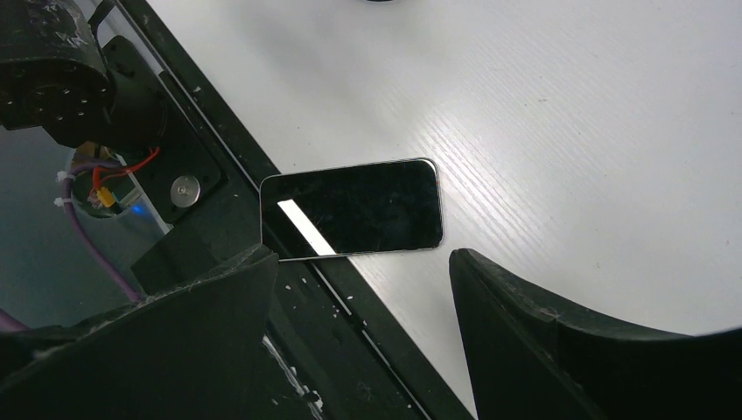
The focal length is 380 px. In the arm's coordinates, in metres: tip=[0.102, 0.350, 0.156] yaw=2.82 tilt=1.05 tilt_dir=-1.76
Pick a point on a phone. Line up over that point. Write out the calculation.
Phone: at (351, 210)
Spot straight below the gripper: (408, 262)
Gap right in the picture ≈ -0.044 m
Gap up in the picture ≈ 0.041 m
Picture right, in the arm's axes = (cos(yaw), sin(yaw)) = (cos(2.82), sin(2.82)) = (-0.949, 0.316)
Picture up, in the arm's axes = (-sin(yaw), cos(yaw)) = (-0.316, -0.949)
Move = gap right · picture right + gap up · picture up = -0.044 · (-0.949, 0.316) + 0.041 · (-0.316, -0.949) = (0.029, -0.053) m
Goal = tip + move = (0.102, 0.350) + (0.029, -0.053) = (0.131, 0.297) m
Length of the move = √(0.029² + (-0.053)²) = 0.060 m
Already lined up (within 0.02 m)? 0.060 ≥ 0.02, so no
